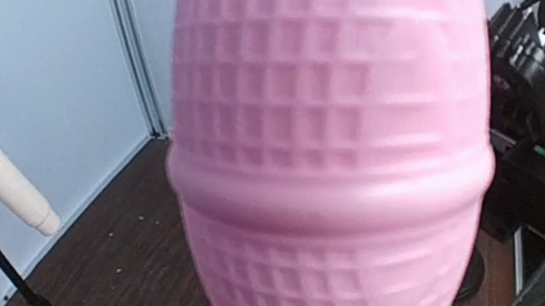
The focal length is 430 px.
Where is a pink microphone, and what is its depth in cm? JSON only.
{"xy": [332, 160], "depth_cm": 4.3}
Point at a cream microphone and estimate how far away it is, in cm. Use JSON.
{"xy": [31, 205], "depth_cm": 31.5}
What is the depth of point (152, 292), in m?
0.533
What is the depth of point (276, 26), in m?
0.041
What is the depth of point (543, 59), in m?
0.130
